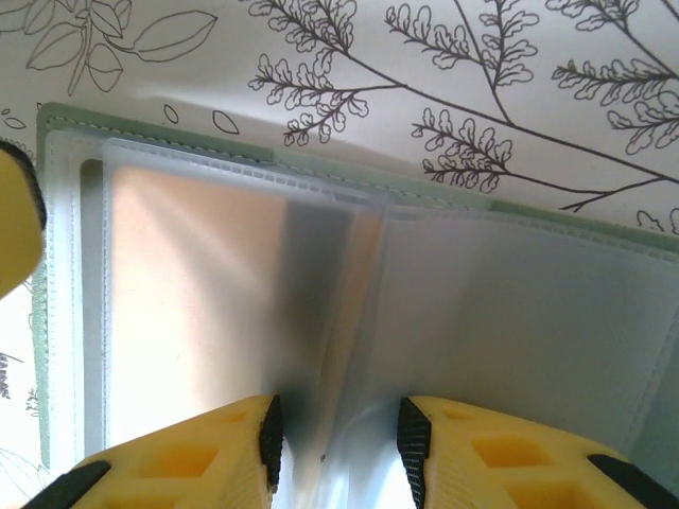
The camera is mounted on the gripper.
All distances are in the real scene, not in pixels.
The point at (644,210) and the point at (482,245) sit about three centimetres from each other.
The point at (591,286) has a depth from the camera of eight centimetres.
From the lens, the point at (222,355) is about ten centimetres away.
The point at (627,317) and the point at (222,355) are nine centimetres apart.
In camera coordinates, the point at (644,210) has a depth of seven centimetres.
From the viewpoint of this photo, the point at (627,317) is eight centimetres away.
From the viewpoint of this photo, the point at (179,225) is nine centimetres away.
